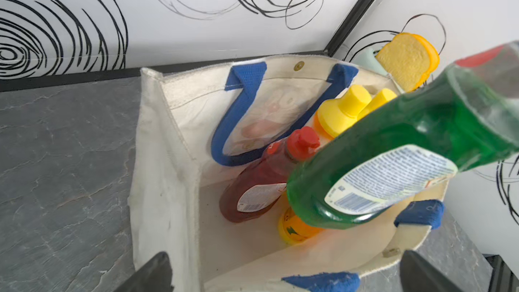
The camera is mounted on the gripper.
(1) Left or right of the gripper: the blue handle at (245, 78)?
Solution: Left!
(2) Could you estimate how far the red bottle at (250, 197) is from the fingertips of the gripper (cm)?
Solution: I'd put it at 22.3 cm.
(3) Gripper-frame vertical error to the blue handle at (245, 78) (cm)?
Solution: That's 2.5 cm up, gripper frame.
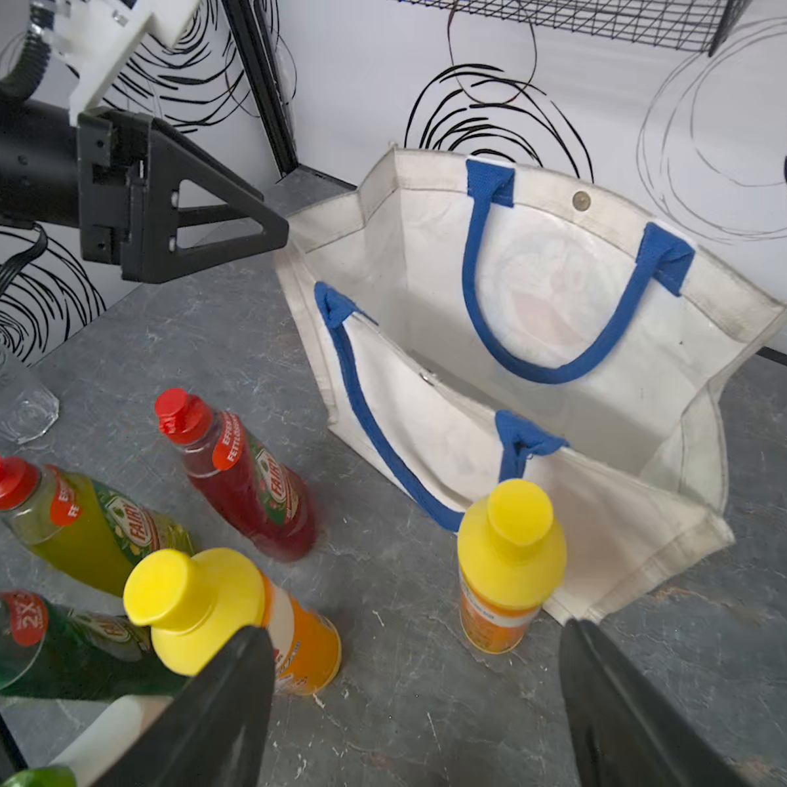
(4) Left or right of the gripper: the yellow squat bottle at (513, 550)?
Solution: Right!
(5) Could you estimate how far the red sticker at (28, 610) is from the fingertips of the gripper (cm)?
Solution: I'd put it at 29.4 cm.
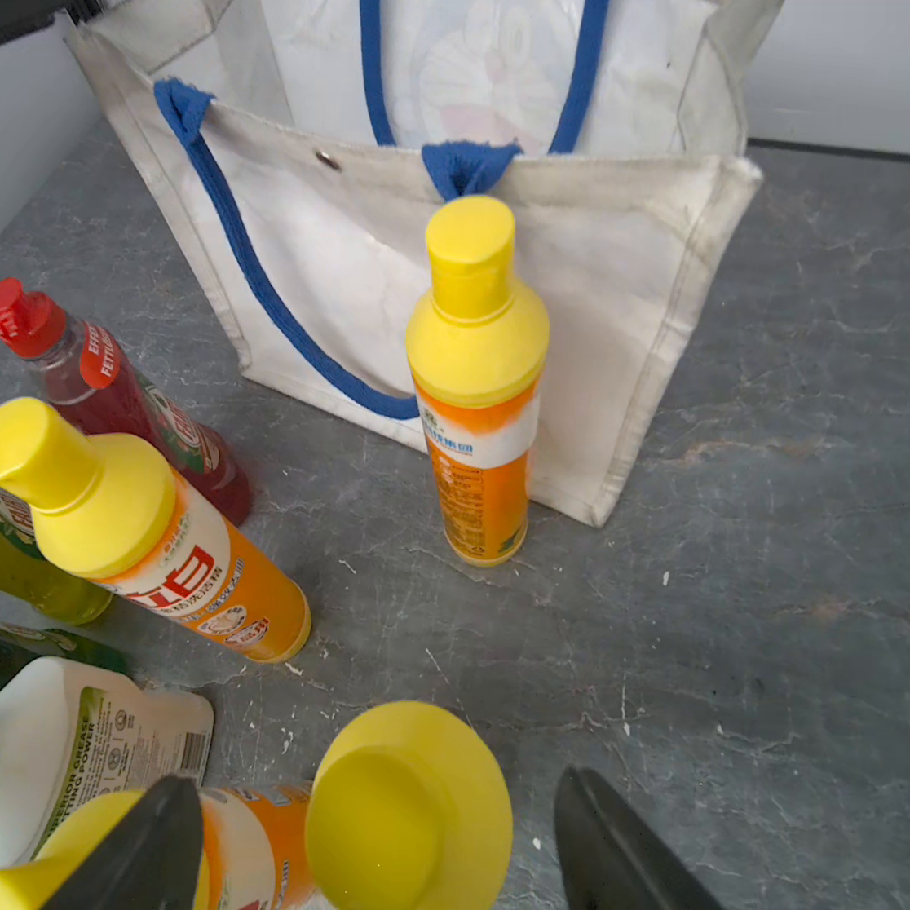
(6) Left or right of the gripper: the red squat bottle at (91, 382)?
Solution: Left!
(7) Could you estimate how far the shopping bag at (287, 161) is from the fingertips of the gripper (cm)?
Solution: I'd put it at 25.0 cm.
